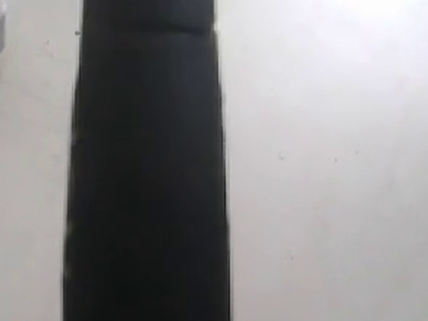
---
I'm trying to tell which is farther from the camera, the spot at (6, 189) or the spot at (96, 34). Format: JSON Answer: {"estimate": "spot at (6, 189)"}
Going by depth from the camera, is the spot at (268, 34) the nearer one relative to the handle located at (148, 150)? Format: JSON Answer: {"estimate": false}
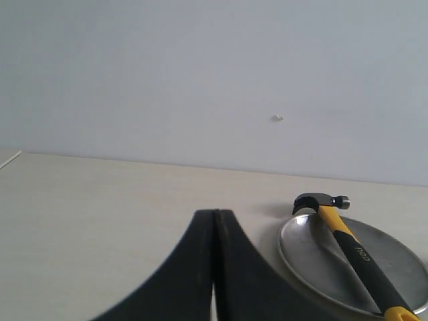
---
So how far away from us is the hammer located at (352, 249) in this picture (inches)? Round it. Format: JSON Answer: {"estimate_in": 16}
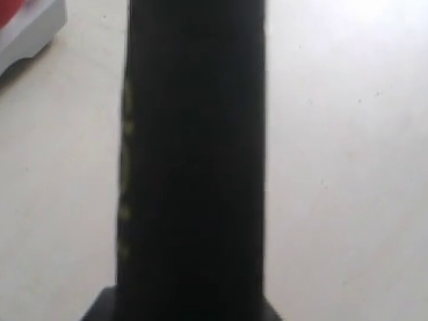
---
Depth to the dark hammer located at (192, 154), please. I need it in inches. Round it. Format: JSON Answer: {"estimate_in": 3}
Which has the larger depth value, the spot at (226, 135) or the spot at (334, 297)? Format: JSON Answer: {"estimate": "spot at (334, 297)"}
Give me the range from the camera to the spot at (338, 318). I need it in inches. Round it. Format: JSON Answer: {"estimate_in": 9}
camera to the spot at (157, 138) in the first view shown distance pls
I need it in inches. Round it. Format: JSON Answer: {"estimate_in": 3}
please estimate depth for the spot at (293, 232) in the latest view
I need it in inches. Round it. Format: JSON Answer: {"estimate_in": 9}
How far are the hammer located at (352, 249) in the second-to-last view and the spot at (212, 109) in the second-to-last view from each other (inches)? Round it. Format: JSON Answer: {"estimate_in": 15}
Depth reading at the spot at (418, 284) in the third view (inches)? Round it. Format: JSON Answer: {"estimate_in": 9}
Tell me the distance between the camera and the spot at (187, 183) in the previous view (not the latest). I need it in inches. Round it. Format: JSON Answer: {"estimate_in": 25}
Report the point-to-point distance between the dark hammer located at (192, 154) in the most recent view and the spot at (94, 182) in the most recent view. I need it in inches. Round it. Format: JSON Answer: {"estimate_in": 6}
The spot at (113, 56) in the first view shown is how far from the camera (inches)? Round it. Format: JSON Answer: {"estimate_in": 3}
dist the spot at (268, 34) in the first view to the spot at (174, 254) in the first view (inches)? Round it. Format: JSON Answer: {"estimate_in": 10}
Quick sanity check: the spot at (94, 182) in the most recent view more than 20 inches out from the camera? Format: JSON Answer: {"estimate": false}
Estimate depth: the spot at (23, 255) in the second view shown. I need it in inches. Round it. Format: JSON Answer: {"estimate_in": 16}
